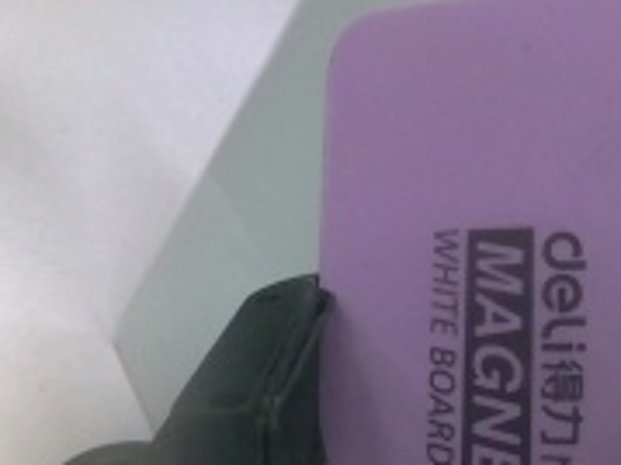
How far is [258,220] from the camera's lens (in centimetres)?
18.8

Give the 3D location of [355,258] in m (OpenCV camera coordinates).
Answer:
(0.005, 0.003, 0.088)

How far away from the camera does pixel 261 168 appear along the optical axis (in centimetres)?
19.1

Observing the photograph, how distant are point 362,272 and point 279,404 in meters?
0.022

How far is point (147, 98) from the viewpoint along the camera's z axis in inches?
13.84

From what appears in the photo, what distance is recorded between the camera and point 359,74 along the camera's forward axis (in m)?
0.094

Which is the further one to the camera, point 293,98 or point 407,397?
point 293,98

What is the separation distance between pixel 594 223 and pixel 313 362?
0.111 feet

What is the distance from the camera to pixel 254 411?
68 millimetres

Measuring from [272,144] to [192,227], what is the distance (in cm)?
3.5

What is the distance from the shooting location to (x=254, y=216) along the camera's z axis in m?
0.189

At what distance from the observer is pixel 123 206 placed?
0.286m

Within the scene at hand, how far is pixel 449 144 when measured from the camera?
86 mm

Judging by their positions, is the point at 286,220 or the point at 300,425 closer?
the point at 300,425

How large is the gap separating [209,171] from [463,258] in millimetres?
134

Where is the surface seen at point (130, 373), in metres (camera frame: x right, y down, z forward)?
(-0.049, 0.040, 0.221)

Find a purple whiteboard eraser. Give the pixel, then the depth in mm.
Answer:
[522, 341], 76 mm

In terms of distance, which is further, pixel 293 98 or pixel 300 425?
pixel 293 98
